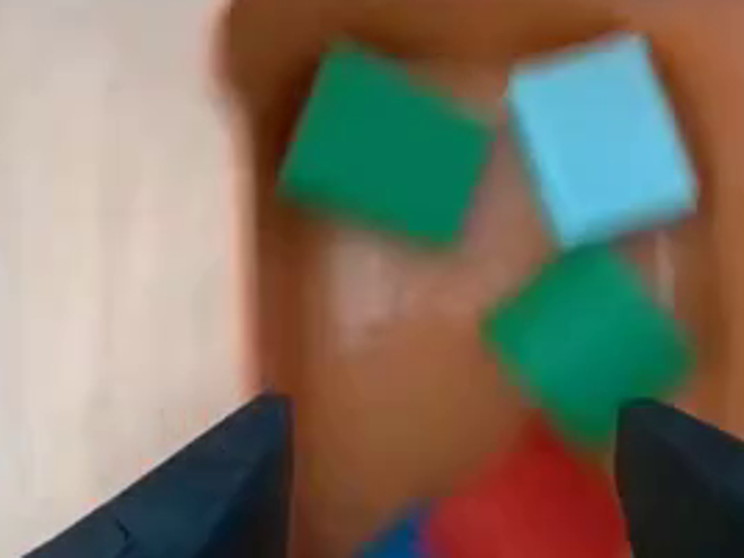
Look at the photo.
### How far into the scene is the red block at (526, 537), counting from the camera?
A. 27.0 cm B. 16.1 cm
B

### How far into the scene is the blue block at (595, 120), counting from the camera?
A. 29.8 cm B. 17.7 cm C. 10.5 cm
B

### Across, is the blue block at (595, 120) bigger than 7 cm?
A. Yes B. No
B

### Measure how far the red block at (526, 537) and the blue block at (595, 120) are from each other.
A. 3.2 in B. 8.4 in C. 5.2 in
A

